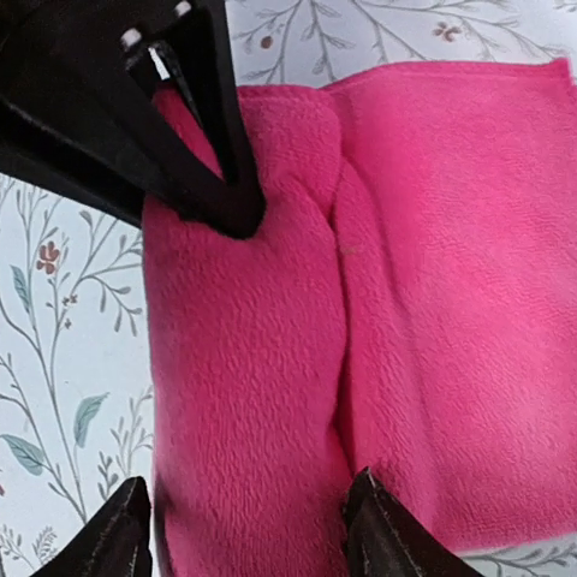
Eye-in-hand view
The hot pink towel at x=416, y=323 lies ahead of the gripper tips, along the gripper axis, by 1.4 in.
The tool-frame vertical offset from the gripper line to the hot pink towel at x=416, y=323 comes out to 1.1 in up.
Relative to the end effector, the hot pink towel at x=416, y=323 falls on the right.
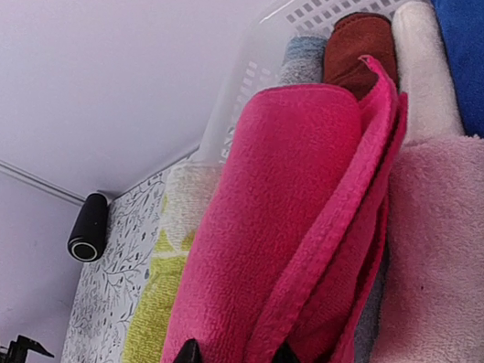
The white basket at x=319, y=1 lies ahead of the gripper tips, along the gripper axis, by 8.2 in.
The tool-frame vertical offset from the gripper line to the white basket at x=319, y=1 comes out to 5.4 in up.
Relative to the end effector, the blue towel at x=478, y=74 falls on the right.
